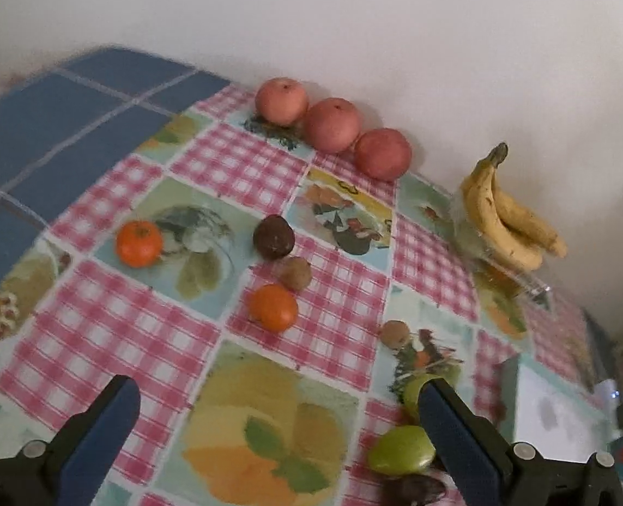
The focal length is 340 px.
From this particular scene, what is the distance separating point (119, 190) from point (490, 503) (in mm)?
322

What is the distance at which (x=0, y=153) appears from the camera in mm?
226

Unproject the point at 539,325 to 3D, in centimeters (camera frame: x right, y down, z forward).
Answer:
(34.7, 9.9, 41.1)

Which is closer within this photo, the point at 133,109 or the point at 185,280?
the point at 185,280

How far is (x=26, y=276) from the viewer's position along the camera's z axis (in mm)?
179

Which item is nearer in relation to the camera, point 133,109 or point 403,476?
point 403,476

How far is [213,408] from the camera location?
0.621ft

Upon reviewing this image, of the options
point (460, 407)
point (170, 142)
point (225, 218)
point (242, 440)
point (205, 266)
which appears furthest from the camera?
point (170, 142)

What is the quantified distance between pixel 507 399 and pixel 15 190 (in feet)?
1.696

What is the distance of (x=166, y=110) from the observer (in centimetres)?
36.6

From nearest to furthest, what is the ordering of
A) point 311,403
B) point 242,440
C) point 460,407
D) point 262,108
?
point 460,407, point 242,440, point 311,403, point 262,108

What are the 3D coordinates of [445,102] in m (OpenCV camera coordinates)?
(0.203, -0.226, 0.435)

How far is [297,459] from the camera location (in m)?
0.190

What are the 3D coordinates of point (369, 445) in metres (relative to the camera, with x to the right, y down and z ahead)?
(0.046, 0.140, 0.215)

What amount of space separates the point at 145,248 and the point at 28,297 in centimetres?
9.8

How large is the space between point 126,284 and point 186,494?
0.496ft

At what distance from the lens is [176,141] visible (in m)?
0.331

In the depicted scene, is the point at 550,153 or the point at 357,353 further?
the point at 550,153

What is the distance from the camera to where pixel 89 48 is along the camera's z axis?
45.9cm

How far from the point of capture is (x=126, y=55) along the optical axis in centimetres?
43.9

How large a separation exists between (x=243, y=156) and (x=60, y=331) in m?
0.259

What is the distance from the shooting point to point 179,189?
0.292 metres

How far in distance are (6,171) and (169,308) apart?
23.2cm
